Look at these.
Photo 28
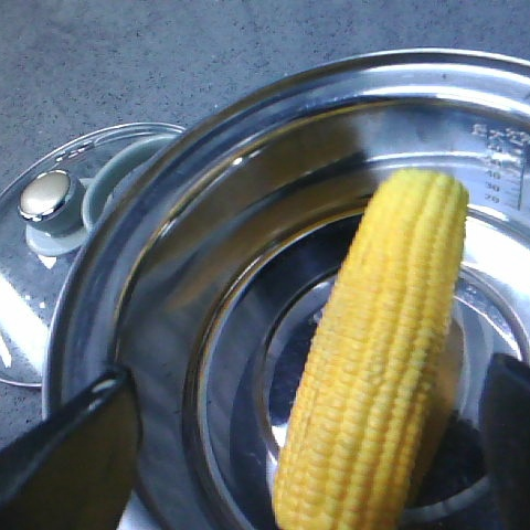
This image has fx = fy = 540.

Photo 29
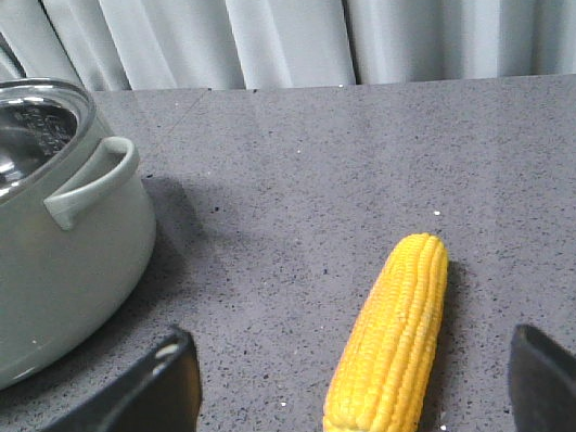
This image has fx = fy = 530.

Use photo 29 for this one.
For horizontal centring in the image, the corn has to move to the left.
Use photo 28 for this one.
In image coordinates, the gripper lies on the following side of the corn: left.
